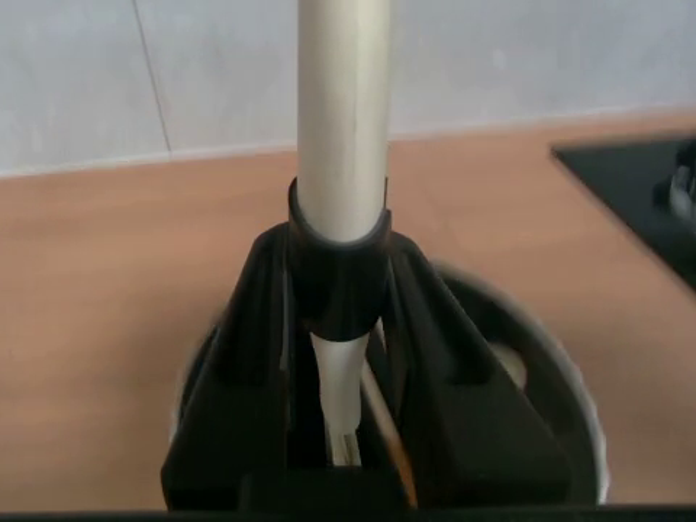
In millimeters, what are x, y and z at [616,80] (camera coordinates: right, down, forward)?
(412, -278, 763)

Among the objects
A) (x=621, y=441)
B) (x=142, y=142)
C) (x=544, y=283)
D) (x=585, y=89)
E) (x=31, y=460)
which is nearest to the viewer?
(x=31, y=460)

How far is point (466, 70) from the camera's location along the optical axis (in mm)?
672

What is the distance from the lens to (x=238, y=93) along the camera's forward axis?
60.2 cm

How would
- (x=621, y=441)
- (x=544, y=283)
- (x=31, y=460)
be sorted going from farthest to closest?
(x=544, y=283)
(x=621, y=441)
(x=31, y=460)

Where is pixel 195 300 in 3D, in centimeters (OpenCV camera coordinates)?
(-13.9, 3.6, 41.6)

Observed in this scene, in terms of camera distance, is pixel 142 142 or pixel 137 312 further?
pixel 142 142

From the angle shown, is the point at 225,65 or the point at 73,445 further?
the point at 225,65

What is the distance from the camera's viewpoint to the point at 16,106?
21.12 inches

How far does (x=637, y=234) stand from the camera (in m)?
0.561

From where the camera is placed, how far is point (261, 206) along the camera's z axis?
523 millimetres

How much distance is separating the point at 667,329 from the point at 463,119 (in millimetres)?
405

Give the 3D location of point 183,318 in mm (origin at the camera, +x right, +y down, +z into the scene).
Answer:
(-145, 50, 400)

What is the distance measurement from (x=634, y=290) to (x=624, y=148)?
301mm

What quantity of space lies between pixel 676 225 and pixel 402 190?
0.318m

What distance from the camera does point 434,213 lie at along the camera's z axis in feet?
1.806

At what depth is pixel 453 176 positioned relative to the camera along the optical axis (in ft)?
2.024

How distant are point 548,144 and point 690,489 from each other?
19.12 inches

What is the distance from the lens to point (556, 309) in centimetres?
46.3

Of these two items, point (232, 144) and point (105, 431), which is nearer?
point (105, 431)

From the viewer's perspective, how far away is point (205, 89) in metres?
0.588

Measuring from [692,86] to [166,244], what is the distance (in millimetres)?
864

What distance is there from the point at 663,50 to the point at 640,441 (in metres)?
0.638
